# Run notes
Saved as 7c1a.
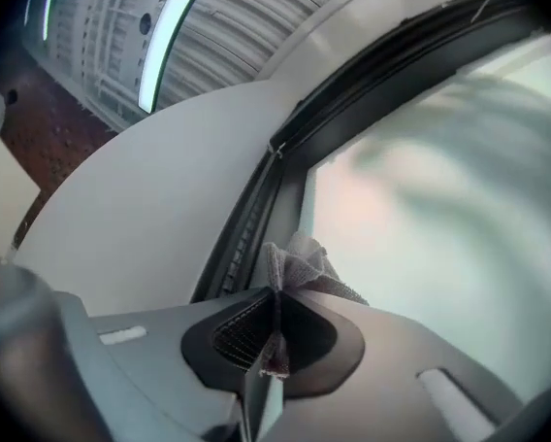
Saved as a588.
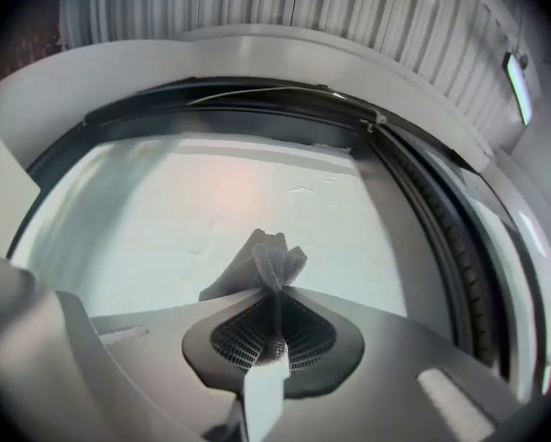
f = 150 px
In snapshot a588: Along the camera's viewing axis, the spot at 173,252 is 13.8 cm out.
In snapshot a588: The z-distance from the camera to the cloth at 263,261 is 10.4 cm.
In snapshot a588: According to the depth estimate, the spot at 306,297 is 8.8 cm from the camera.
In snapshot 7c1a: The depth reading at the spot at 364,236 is 14.1 cm.
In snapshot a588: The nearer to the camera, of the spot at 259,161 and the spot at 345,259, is the spot at 345,259.
